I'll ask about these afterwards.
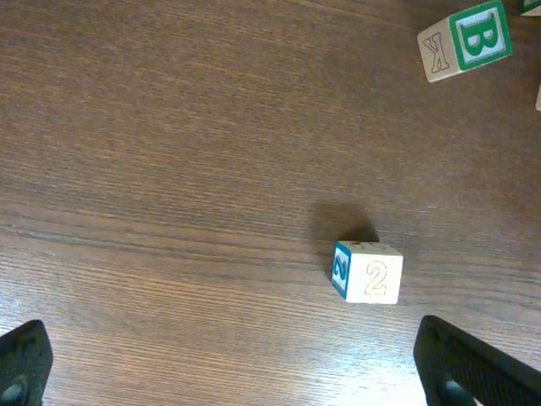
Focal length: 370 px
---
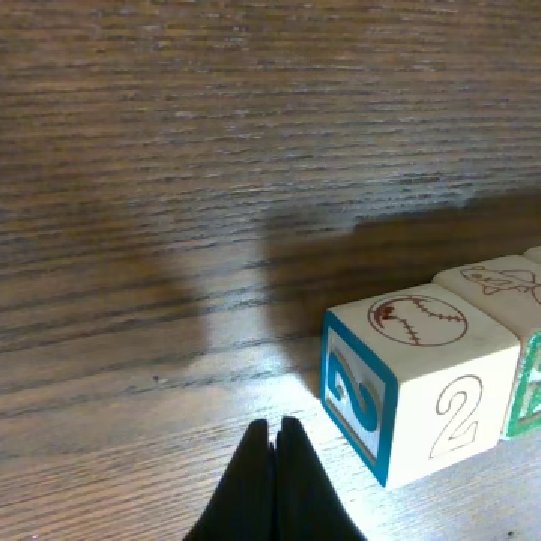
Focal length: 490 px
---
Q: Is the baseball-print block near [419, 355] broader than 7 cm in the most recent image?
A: No
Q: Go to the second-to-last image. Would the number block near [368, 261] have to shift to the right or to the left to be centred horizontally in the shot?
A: Left
